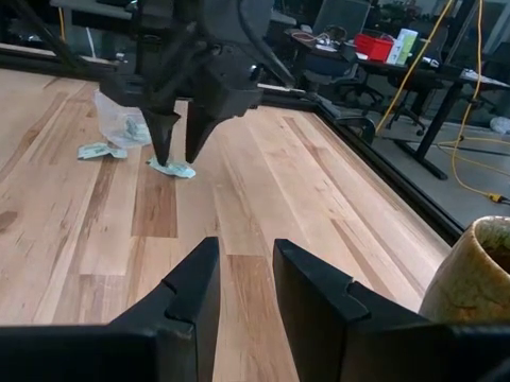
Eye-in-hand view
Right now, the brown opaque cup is 15.3cm from the gripper tips.
